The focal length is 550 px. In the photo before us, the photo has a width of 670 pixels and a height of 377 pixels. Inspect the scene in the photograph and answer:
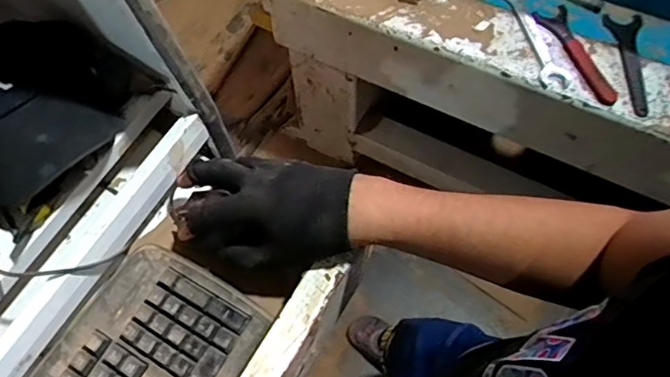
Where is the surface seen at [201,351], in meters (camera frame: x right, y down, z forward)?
(-0.117, 0.143, 0.481)

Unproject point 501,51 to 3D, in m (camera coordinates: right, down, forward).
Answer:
(0.331, -0.272, 1.109)

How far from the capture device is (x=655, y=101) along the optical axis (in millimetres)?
1031

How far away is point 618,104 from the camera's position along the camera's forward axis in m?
1.038

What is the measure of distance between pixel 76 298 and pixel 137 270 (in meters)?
0.059

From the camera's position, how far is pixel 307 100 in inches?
63.10

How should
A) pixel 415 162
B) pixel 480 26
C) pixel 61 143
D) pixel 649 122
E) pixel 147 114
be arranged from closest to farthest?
pixel 61 143 → pixel 147 114 → pixel 649 122 → pixel 480 26 → pixel 415 162

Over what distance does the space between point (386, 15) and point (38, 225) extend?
2.816ft

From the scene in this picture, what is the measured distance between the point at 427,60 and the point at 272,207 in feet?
2.636

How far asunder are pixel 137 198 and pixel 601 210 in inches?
16.67

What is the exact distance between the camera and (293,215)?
45.3cm

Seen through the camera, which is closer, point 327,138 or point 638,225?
point 638,225

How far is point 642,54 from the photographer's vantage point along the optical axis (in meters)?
1.076

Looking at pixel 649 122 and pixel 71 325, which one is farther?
pixel 649 122

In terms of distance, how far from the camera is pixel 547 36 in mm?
1101

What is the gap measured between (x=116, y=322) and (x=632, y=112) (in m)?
0.950

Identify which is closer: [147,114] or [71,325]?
[71,325]

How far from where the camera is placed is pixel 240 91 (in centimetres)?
206.4

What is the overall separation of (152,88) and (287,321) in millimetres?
279

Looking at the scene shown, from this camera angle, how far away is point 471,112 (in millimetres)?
1230

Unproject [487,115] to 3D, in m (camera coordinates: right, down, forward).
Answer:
(0.329, -0.160, 1.211)

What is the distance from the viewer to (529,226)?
18.83 inches

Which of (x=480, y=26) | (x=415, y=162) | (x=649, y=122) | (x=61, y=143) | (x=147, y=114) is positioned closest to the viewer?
(x=61, y=143)
